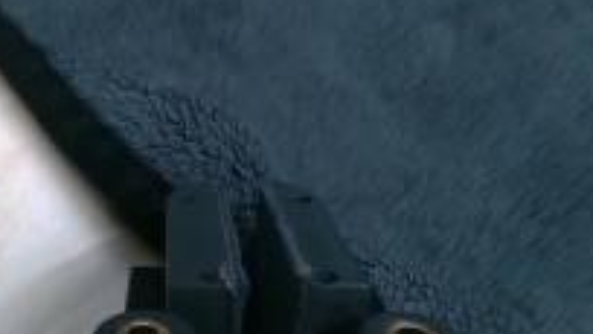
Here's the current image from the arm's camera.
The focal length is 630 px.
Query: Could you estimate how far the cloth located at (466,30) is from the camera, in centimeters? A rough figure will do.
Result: 19
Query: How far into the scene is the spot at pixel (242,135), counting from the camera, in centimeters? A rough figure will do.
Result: 13
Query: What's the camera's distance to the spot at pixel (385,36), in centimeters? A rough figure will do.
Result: 17
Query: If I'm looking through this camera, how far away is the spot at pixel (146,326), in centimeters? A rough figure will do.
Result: 7
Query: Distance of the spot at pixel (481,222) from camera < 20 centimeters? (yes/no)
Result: Yes.
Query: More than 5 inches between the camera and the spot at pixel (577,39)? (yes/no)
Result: Yes.
